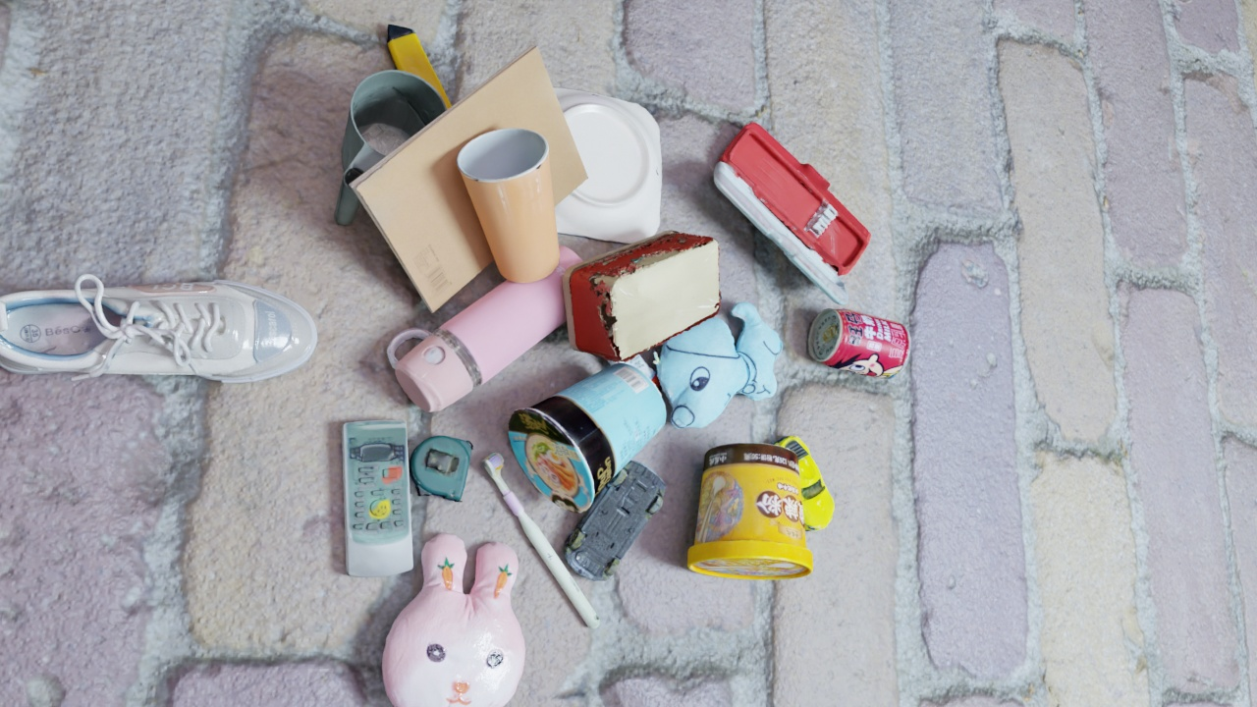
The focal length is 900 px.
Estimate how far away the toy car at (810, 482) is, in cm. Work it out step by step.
Edge pixels: (790, 436), (823, 529)
Physical size: about 10.5 cm
Size in pixels = sqrt((823 - 790)^2 + (529 - 436)^2) = 99 px
Distance = focal length * physical size / size in pixels = 900 * 10.5 / 99 = 95.5 cm
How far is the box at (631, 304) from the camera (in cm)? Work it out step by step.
Edge pixels: (566, 326), (719, 270)
Physical size: about 15.6 cm
Size in pixels = sqrt((719 - 566)^2 + (326 - 270)^2) = 163 px
Distance = focal length * physical size / size in pixels = 900 * 15.6 / 163 = 86.1 cm
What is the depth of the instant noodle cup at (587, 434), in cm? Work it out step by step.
Edge pixels: (523, 471), (665, 403)
Physical size: about 14.7 cm
Size in pixels = sqrt((665 - 523)^2 + (471 - 403)^2) = 157 px
Distance = focal length * physical size / size in pixels = 900 * 14.7 / 157 = 84.3 cm
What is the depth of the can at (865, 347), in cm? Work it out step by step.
Edge pixels: (808, 330), (908, 355)
Physical size: about 11.4 cm
Size in pixels = sqrt((908 - 808)^2 + (355 - 330)^2) = 103 px
Distance = focal length * physical size / size in pixels = 900 * 11.4 / 103 = 99.6 cm
